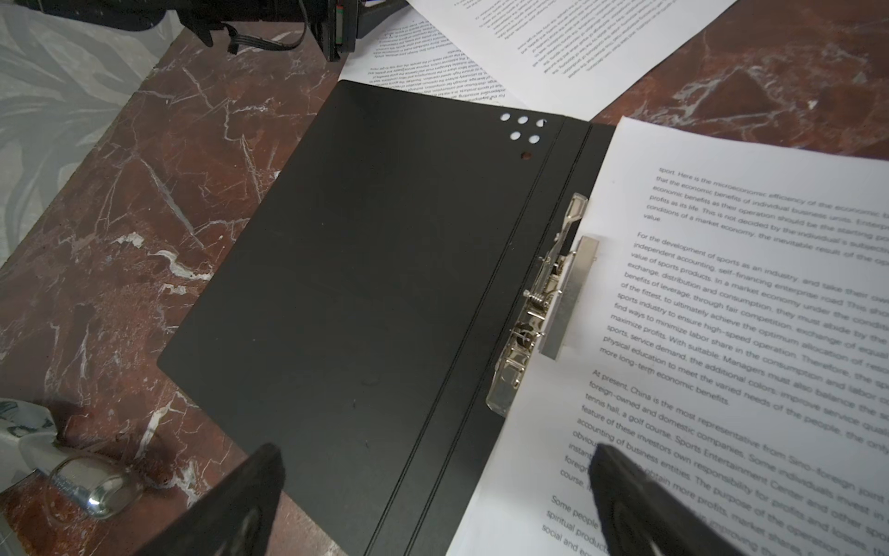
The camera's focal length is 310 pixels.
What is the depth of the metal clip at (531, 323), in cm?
18.2
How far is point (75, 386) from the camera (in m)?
0.291
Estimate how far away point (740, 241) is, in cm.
17.5
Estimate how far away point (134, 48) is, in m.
0.521
